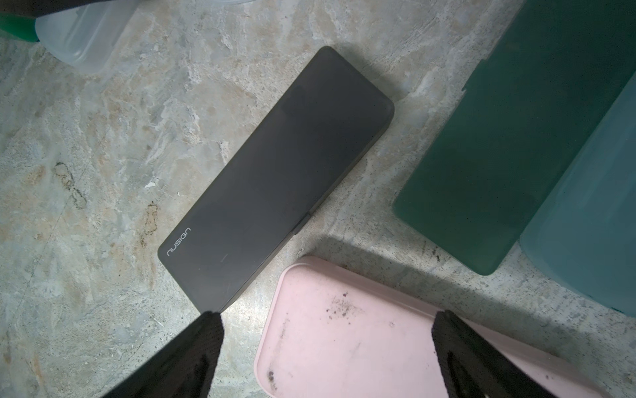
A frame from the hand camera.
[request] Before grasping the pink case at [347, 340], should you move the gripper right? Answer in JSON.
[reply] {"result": true}
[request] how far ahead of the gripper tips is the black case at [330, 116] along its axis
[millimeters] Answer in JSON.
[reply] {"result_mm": 102}
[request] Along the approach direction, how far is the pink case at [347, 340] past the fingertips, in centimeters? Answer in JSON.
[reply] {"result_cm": 2.6}
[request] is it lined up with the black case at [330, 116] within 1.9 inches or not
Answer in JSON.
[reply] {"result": false}
